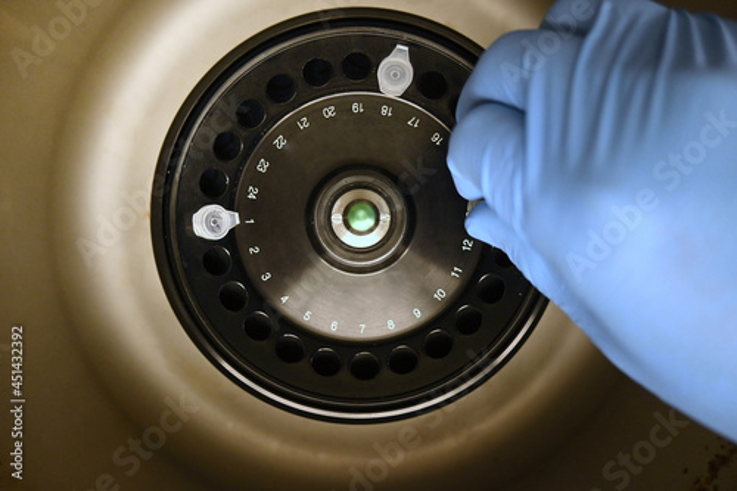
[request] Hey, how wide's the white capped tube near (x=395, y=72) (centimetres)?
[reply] 1.4 cm wide.
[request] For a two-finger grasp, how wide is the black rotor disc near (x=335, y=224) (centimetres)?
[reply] About 16.1 cm.
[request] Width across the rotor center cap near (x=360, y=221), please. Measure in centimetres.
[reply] Close to 4.0 cm.
